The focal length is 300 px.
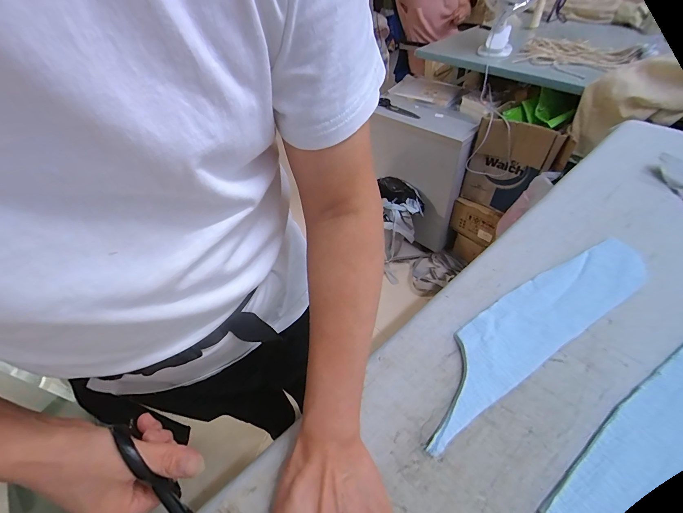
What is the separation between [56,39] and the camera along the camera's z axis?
10.6cm

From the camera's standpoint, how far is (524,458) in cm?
29.5

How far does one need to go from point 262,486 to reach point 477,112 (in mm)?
1391

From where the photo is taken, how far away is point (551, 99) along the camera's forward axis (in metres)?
1.030

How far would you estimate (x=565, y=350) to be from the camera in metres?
0.361

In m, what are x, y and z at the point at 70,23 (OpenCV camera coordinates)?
(-0.098, -0.084, 0.107)

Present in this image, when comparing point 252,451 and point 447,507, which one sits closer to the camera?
point 447,507

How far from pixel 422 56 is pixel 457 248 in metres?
1.530

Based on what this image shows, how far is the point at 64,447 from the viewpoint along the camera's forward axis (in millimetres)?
231

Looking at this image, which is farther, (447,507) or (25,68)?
(447,507)

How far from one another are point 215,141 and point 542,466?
0.398 metres

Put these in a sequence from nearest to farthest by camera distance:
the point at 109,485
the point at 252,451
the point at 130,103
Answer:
the point at 130,103 < the point at 109,485 < the point at 252,451

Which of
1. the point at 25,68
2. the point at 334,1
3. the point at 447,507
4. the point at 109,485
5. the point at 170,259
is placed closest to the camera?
the point at 25,68

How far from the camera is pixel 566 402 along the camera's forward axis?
32.7 cm

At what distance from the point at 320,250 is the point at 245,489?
24.7 centimetres

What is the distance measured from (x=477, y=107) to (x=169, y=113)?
4.638 feet

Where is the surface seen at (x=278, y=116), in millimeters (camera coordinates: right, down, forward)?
(-43, -95, 202)

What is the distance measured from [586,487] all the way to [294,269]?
36.4 centimetres

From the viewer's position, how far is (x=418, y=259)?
1488 millimetres

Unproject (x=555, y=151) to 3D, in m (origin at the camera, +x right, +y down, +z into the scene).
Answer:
(0.789, -0.385, 1.091)

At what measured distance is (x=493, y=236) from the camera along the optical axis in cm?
121.3

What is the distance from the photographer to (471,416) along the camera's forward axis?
31.5 cm

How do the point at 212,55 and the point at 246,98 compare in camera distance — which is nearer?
the point at 212,55
